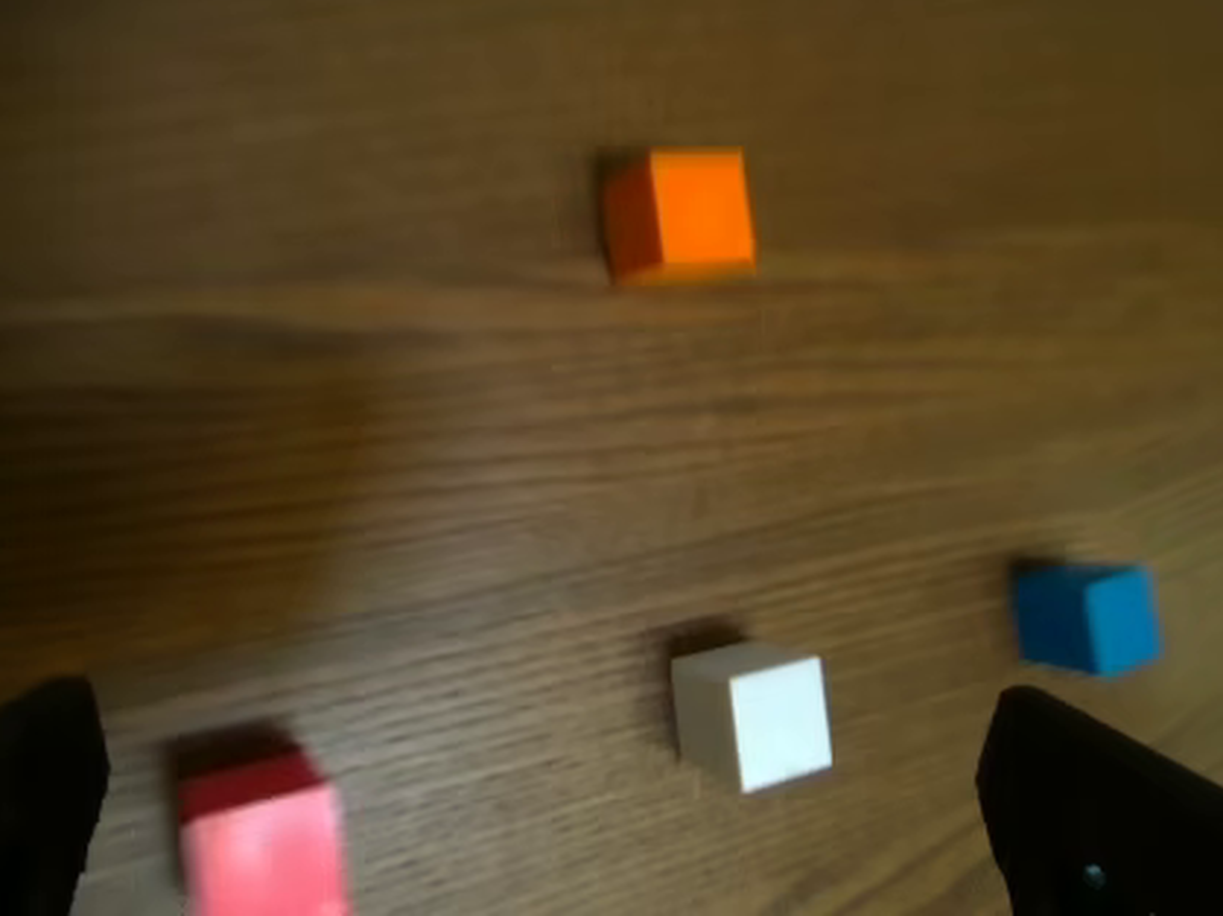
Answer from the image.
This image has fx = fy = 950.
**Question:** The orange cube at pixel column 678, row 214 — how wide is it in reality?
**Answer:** 3.4 cm

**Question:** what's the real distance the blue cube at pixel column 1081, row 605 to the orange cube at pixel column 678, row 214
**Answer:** 16.0 cm

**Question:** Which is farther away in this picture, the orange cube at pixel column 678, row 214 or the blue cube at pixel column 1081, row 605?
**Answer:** the blue cube

